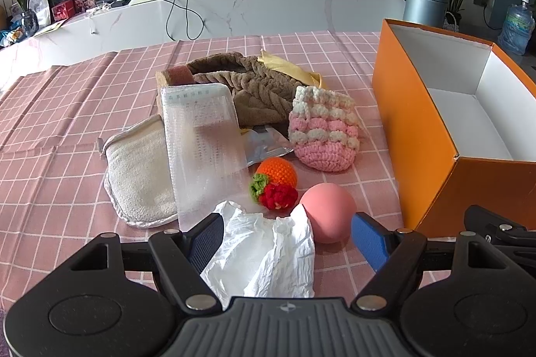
If you put the smooth pink ball next to the pink-and-white crocheted pouch on a table, which would be longer? -> the pink-and-white crocheted pouch
What 3D move in camera directions (left/right, up/down, forward/back) takes the brown knitted cloth at column 255, row 84 to the position of the crumpled white tissue at column 263, row 255? Measure in m. -> right: 0.020 meters, down: 0.168 meters and back: 0.127 meters
For moving the brown knitted cloth at column 255, row 84 to the smooth pink ball, state the direction in the image: up or down. -> down
Tell me whether the brown knitted cloth at column 255, row 84 needs to go down or up in the image to reach the orange crocheted fruit at column 277, row 172. -> down
